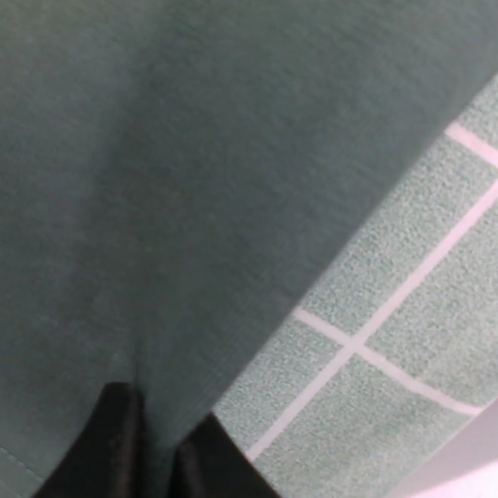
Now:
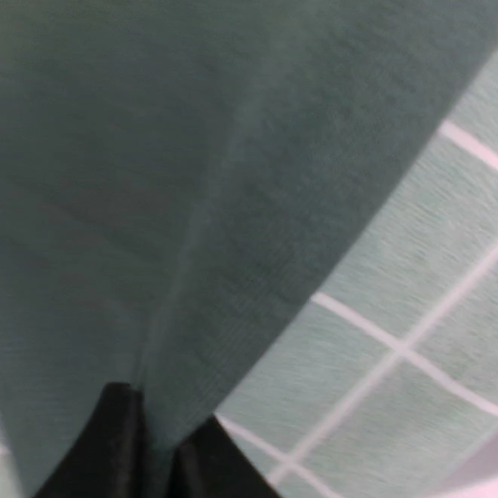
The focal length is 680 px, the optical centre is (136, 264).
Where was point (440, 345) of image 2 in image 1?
[397, 339]
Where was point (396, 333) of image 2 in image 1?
[347, 328]
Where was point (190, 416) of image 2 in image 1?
on the gripper
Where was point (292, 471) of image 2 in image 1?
hidden
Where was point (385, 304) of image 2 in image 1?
[334, 296]
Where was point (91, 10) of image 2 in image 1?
out of view
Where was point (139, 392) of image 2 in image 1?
on the gripper
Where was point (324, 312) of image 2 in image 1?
hidden
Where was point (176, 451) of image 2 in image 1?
on the gripper
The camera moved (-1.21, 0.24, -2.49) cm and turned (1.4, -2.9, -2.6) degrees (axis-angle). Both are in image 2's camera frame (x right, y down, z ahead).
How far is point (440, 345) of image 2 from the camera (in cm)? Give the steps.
Same point in image 1: (397, 339)
Lens distortion: small
Corrected for the turn = (397, 339) rotated by (-1.4, 2.9, 2.6) degrees = (434, 370)
Shift in y = 370 - 345 = 25 px
Pixels from centre = 370 - 264 = 106 px
Depth = (focal length * move down - pixels from centre * move ahead) / shift = (680 * 0.24 - 106 * (-2.49)) / 25 = (163.2 - (-263.94)) / 25 = 427.14 / 25 = 17.1 cm
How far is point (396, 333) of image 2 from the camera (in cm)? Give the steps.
Same point in image 1: (347, 328)
Lens distortion: small
Corrected for the turn = (347, 328) rotated by (-1.4, 2.9, 2.6) degrees = (382, 357)
Shift in y = 357 - 333 = 24 px
Pixels from centre = 357 - 264 = 93 px
Depth = (focal length * move down - pixels from centre * move ahead) / shift = (680 * 0.24 - 93 * (-2.49)) / 24 = (163.2 - (-231.57)) / 24 = 394.77 / 24 = 16.4 cm
